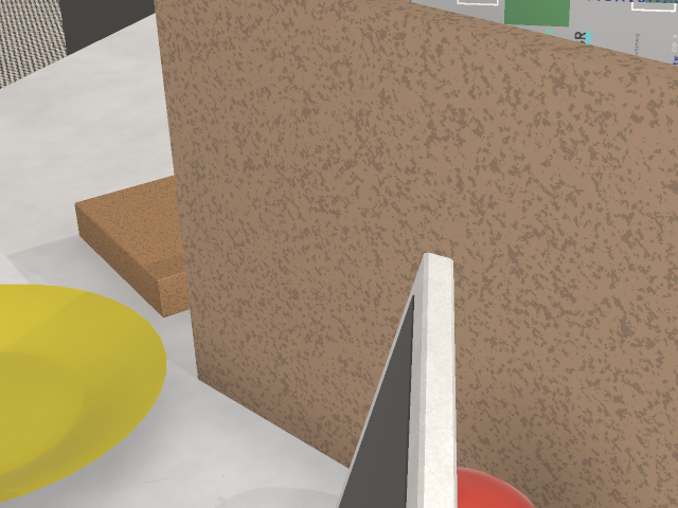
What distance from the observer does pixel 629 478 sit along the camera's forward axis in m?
0.45

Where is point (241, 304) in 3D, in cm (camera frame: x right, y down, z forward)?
(-4.6, 2.4, 59.5)

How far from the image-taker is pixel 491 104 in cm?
43.5

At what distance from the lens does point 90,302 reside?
2.254 ft

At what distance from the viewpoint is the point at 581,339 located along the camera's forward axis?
0.44m

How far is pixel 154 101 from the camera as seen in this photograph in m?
1.01

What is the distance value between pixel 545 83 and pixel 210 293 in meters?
0.25

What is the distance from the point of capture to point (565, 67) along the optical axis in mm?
406

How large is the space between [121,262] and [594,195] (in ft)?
1.28

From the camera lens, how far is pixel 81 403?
0.63 m

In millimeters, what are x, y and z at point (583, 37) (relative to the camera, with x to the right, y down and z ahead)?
(106, -94, 557)

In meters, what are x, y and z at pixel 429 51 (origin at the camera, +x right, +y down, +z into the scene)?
(0.032, -0.071, 0.447)

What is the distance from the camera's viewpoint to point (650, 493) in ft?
1.47

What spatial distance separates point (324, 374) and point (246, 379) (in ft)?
0.21

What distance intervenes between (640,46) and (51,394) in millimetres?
329

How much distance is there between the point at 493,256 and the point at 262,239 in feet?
0.45

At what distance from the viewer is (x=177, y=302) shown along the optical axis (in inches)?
27.86

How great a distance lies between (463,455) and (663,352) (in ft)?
0.40
